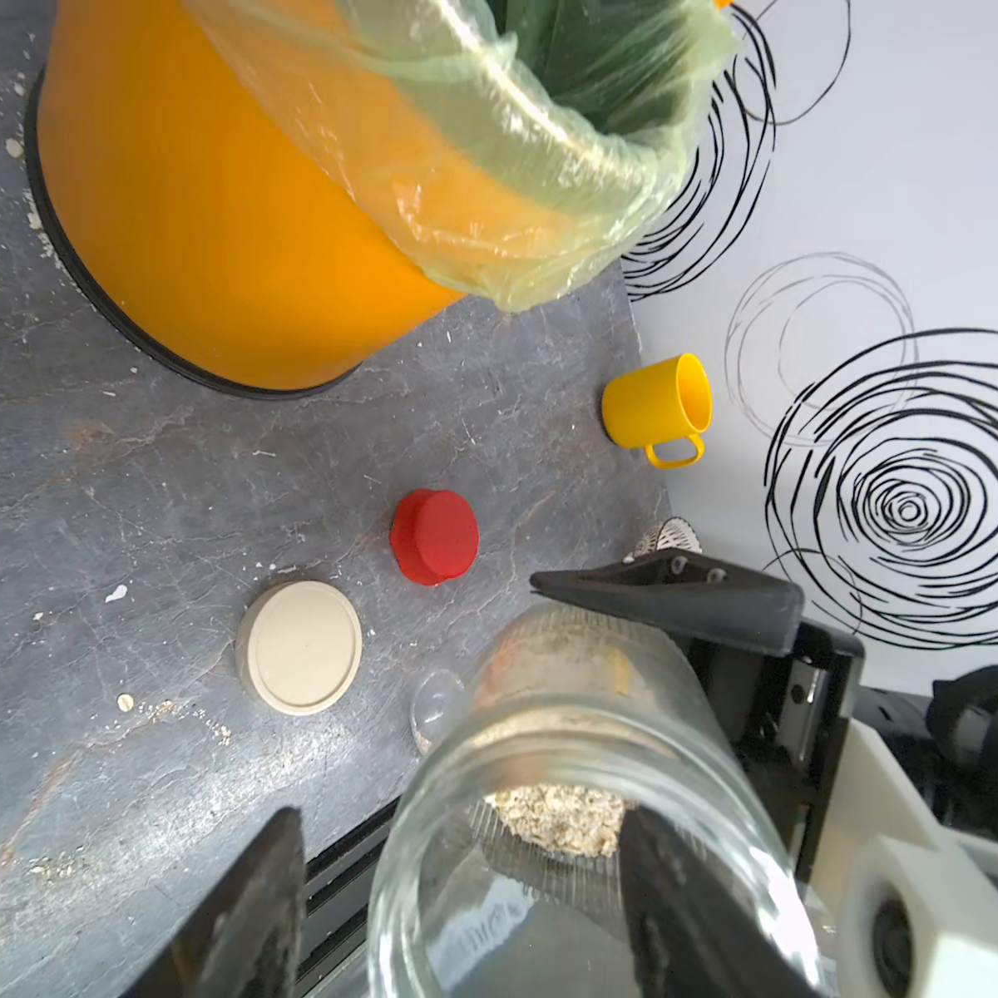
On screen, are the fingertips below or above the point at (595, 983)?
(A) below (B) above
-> B
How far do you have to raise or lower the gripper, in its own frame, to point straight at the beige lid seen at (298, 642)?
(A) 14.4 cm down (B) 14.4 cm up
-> A
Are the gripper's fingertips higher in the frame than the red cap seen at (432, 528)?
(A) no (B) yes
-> A
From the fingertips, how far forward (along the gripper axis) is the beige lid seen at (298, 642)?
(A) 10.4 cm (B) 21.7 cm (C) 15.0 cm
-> B
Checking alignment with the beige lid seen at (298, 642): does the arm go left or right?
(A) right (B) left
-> B
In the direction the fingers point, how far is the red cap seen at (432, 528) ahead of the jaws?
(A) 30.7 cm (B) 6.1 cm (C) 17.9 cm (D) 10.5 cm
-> A
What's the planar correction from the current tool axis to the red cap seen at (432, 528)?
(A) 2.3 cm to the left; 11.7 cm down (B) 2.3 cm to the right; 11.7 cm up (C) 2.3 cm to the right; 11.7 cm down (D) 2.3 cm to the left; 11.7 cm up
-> A
